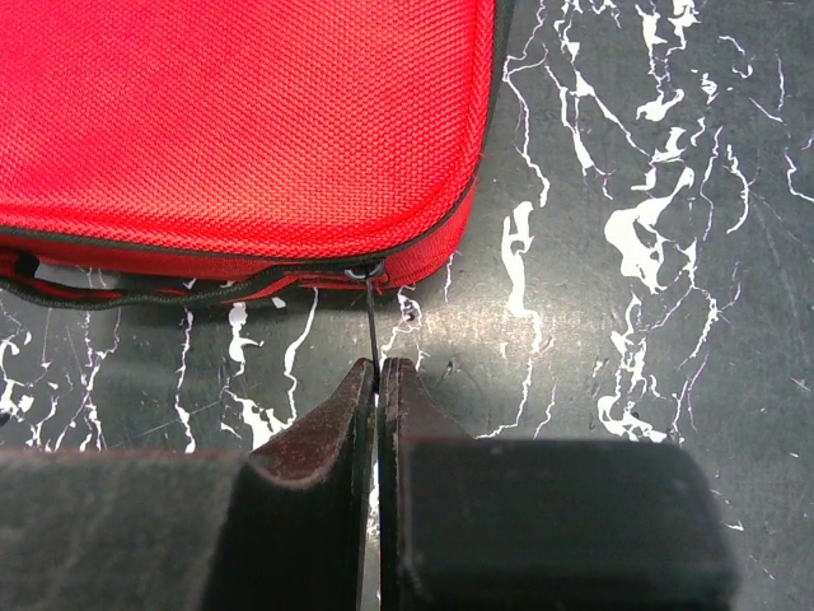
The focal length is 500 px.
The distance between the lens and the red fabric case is 131 mm.
